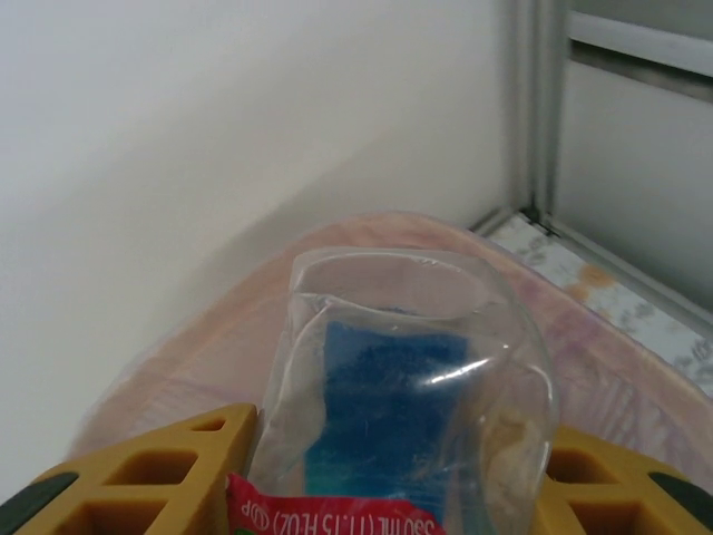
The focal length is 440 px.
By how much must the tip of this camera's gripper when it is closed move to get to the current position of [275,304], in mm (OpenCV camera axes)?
(-46, -13, 151)

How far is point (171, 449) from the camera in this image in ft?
0.23

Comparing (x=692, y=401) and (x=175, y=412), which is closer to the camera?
(x=692, y=401)

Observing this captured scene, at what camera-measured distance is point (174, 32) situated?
29.0cm

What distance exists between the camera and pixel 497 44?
1.502 feet

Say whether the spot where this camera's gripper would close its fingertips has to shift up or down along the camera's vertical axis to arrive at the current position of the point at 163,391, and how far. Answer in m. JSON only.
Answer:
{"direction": "down", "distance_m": 0.030}

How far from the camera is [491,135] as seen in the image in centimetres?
54.3

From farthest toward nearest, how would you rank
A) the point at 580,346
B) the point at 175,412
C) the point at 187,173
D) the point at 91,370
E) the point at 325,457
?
the point at 91,370 → the point at 187,173 → the point at 175,412 → the point at 580,346 → the point at 325,457

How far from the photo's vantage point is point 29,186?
29.6 cm

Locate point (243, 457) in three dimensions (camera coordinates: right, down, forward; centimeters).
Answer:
(-1.8, 3.1, 7.0)

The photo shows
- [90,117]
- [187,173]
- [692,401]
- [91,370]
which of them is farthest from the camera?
[91,370]

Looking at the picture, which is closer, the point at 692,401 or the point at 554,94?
the point at 692,401

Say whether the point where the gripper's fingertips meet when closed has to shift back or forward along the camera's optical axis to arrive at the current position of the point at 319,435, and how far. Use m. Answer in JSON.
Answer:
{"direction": "back", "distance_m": 0.025}

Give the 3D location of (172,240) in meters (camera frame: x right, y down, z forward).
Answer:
(-0.162, -0.023, 0.381)

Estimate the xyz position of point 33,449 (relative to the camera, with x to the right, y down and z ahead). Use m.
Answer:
(-0.321, 0.181, 0.431)

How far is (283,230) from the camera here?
0.45 meters

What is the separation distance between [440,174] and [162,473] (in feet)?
1.65

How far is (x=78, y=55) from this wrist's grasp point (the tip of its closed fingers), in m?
0.30

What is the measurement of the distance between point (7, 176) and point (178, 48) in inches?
5.56

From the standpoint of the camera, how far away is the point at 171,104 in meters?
0.32

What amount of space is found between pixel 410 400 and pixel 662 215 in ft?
1.93

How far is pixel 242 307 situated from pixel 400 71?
0.29 meters

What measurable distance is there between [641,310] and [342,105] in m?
0.38

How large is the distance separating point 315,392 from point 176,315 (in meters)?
0.40

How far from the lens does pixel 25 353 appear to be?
14.43 inches

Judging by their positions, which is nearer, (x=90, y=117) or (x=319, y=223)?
(x=90, y=117)

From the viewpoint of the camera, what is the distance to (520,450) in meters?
0.07
